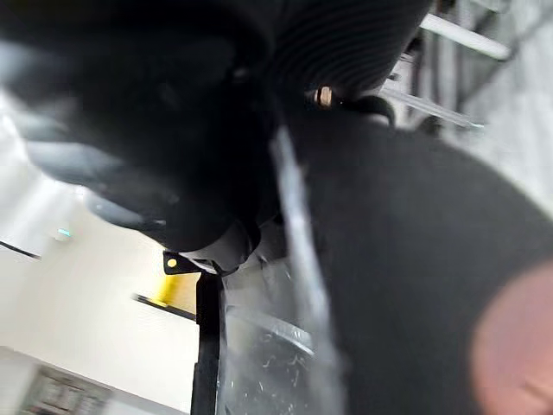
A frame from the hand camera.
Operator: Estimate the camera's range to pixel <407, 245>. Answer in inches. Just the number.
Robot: 2.5
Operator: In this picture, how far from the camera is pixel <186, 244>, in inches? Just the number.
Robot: 3.2
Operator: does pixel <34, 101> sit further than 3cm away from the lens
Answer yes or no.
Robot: Yes.
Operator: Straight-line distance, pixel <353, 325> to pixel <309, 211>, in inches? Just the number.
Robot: 1.1
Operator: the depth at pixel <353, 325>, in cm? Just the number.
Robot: 6.0
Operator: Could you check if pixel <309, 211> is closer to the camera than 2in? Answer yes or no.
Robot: No.
